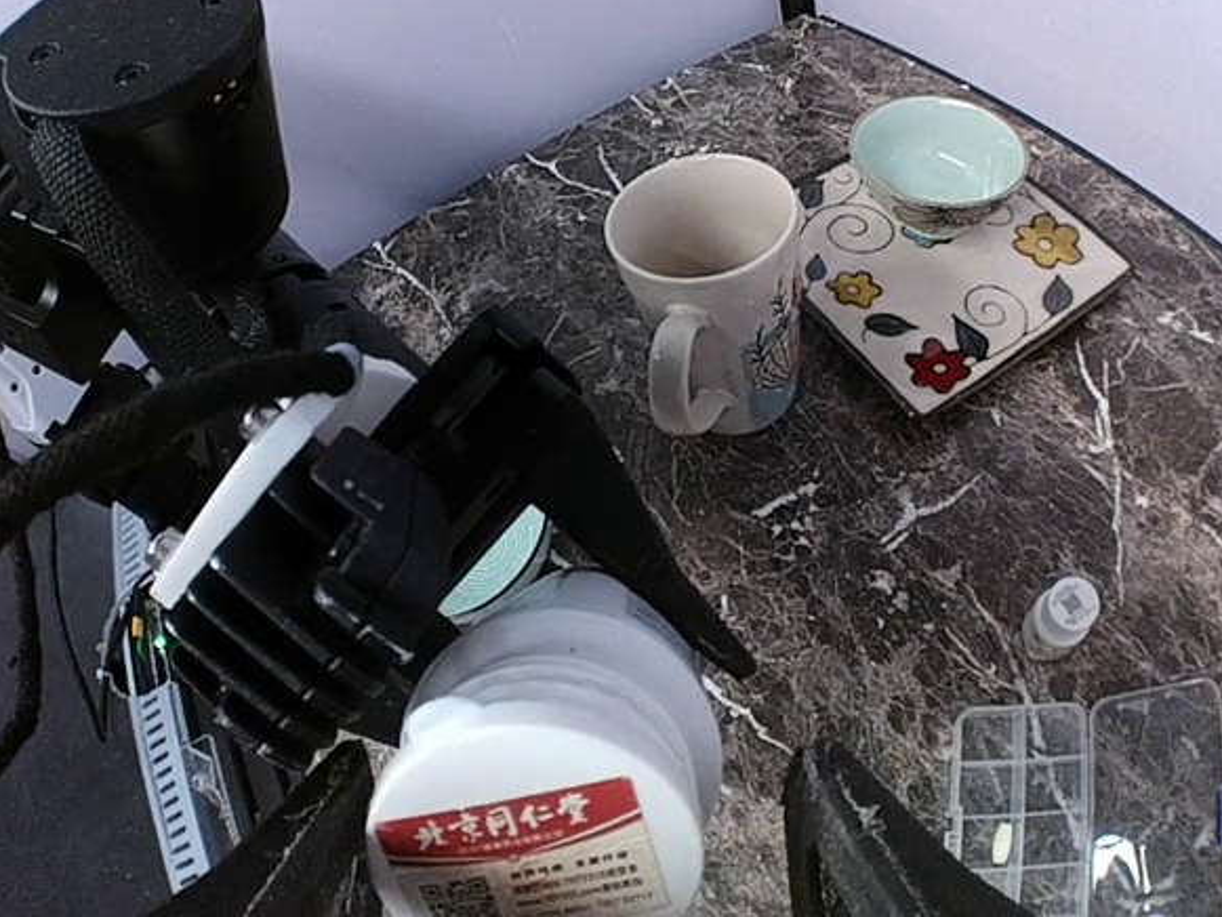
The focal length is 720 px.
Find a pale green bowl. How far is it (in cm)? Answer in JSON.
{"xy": [937, 160], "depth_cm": 43.2}
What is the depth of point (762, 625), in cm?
34.6
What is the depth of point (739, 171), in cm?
34.0
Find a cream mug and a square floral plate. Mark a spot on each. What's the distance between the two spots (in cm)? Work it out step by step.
Cream mug: at (703, 228), depth ≈ 36.4 cm
Square floral plate: at (937, 316), depth ≈ 40.6 cm
Difference in the image plane ≈ 16.0 cm
Depth difference = 40.6 - 36.4 = 4.2 cm
Total distance = √(difference in the image plane² + depth difference²) = √(16.0² + 4.2²) = 16.5 cm
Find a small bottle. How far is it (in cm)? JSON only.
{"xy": [1063, 613], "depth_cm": 25.7}
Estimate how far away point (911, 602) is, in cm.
32.9
